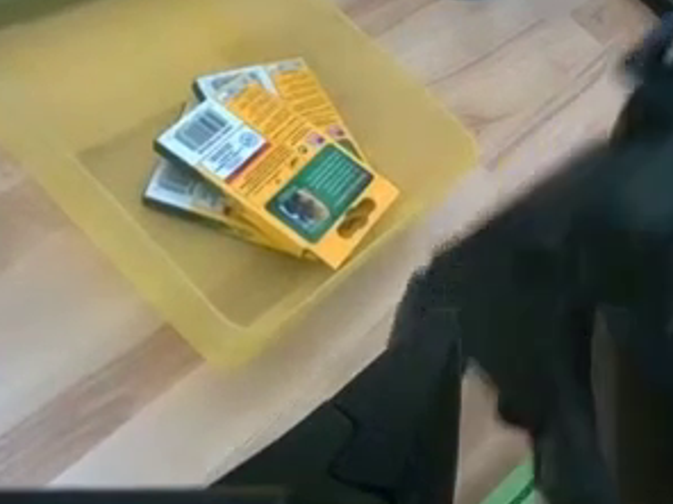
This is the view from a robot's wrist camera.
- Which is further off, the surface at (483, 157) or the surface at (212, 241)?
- The surface at (483, 157).
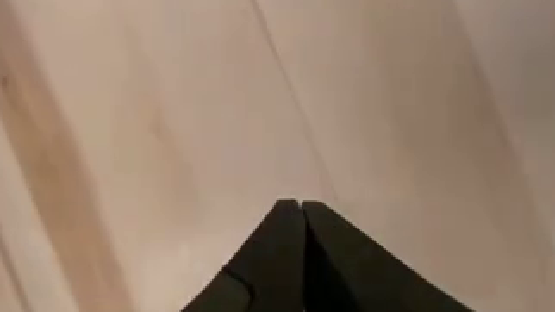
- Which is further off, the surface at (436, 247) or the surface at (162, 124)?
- The surface at (162, 124).
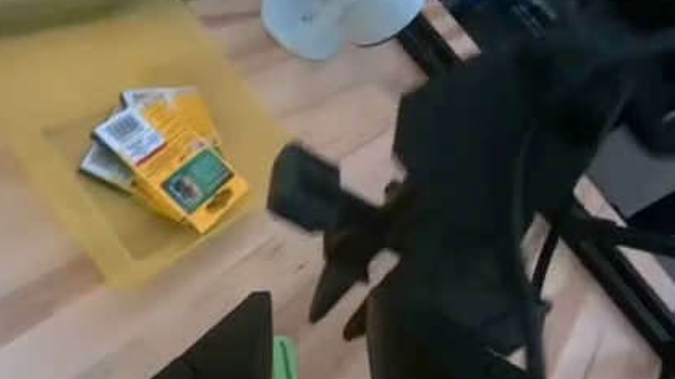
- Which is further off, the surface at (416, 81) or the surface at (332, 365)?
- The surface at (416, 81).
